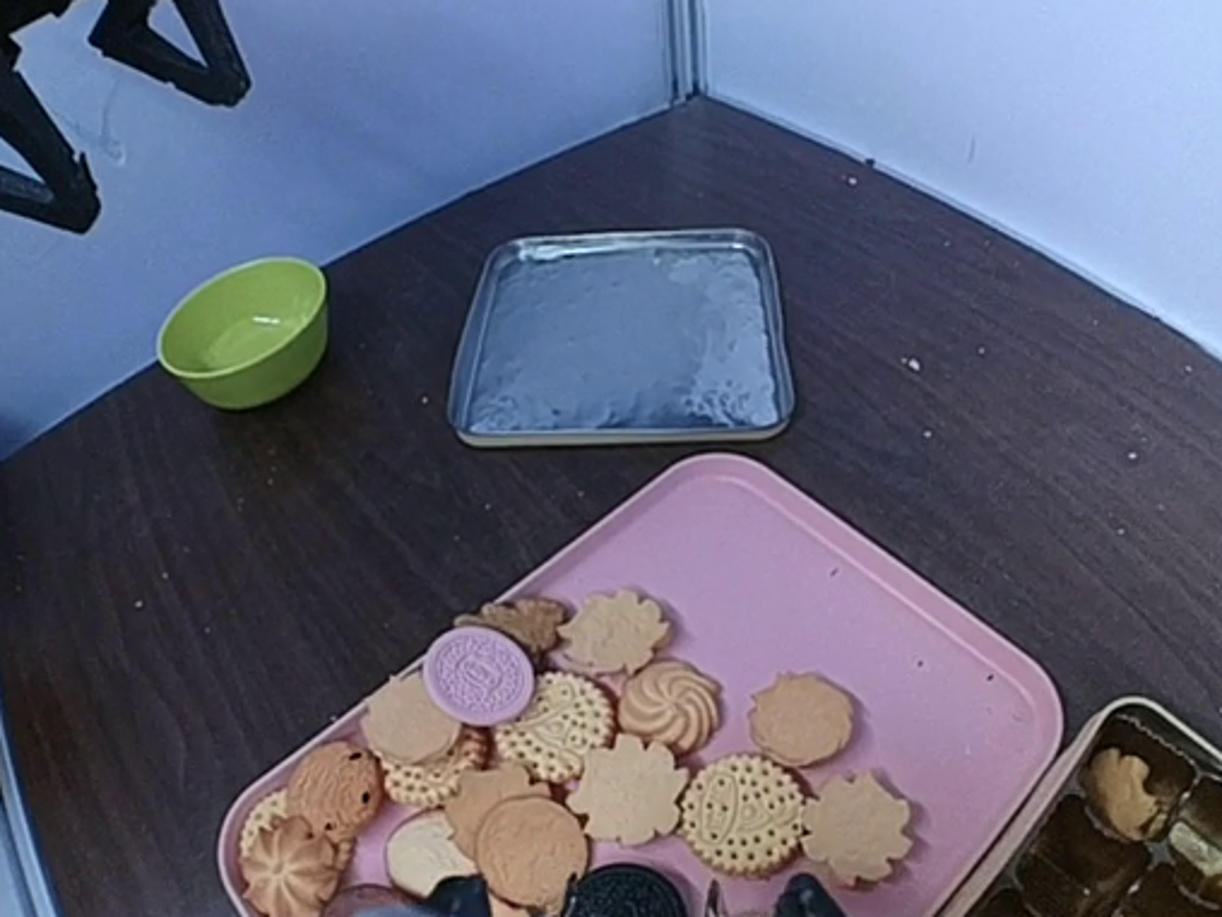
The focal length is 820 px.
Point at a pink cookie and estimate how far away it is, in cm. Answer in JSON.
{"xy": [477, 672], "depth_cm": 31.2}
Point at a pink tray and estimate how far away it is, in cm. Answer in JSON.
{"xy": [773, 588], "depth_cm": 35.7}
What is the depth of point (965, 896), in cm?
21.9
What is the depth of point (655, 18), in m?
0.689
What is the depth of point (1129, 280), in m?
0.493
